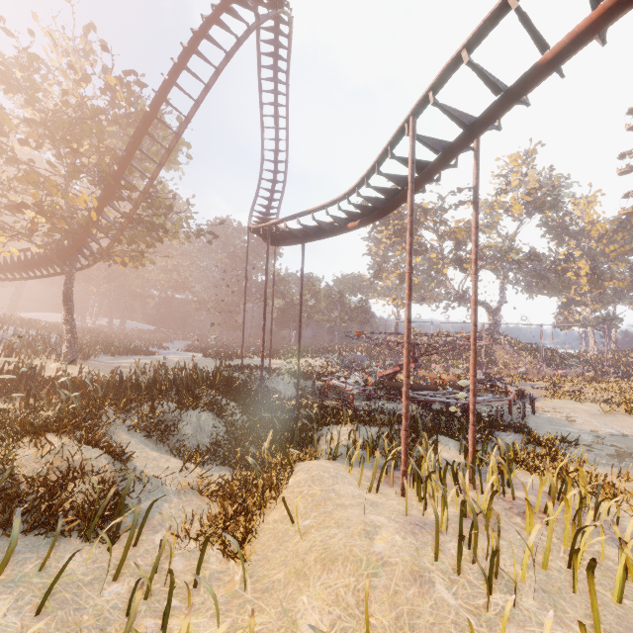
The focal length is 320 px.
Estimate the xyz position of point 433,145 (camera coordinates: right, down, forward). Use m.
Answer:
(3.08, -4.48, 8.30)

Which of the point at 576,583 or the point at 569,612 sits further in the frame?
the point at 576,583

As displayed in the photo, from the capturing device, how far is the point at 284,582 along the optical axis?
16.3ft

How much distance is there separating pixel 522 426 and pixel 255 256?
6610 cm

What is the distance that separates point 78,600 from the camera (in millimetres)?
4301

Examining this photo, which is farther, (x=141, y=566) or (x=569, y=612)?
(x=141, y=566)

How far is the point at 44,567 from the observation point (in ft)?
15.1

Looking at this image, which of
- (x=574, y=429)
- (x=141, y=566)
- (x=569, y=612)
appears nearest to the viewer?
(x=569, y=612)

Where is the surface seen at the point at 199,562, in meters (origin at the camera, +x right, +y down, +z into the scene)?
(-1.87, 3.91, 5.04)

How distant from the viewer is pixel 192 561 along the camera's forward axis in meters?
5.55

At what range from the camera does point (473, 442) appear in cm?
830

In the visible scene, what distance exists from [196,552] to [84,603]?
182 centimetres

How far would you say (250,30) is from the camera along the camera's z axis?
51.1 ft

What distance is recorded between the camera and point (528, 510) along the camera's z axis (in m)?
5.42

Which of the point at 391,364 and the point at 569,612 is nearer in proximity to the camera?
the point at 569,612

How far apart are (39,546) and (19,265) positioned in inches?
1013

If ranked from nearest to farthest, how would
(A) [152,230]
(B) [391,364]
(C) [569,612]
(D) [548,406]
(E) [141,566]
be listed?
(C) [569,612], (E) [141,566], (D) [548,406], (A) [152,230], (B) [391,364]

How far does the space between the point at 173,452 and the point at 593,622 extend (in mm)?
9989

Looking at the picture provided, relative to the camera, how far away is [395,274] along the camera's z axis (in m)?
50.8

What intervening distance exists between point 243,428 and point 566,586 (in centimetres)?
1059

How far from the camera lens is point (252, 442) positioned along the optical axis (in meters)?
12.0

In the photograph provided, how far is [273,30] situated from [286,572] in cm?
2753

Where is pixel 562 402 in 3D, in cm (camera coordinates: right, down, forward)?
(1598, 556, 2058)
